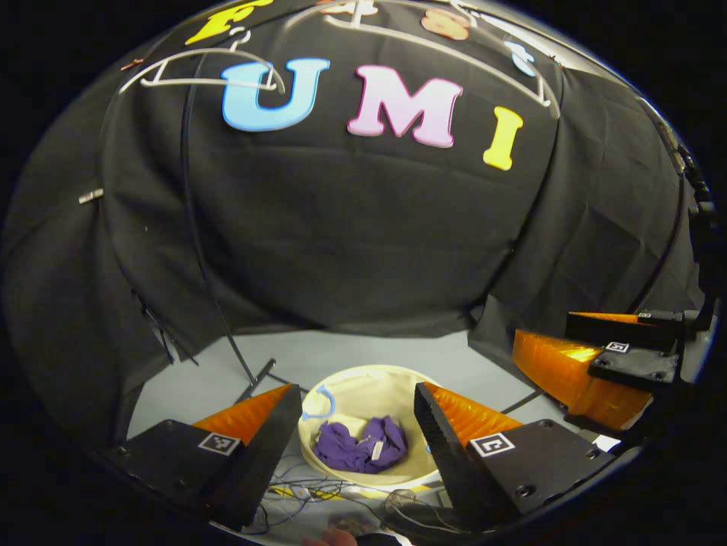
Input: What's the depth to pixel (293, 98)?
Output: 46.4 cm
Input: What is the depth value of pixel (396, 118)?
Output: 55.4 cm
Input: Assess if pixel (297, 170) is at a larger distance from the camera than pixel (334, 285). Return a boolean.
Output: false
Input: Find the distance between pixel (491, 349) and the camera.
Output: 99.5 cm
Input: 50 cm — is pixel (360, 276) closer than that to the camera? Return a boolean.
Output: false
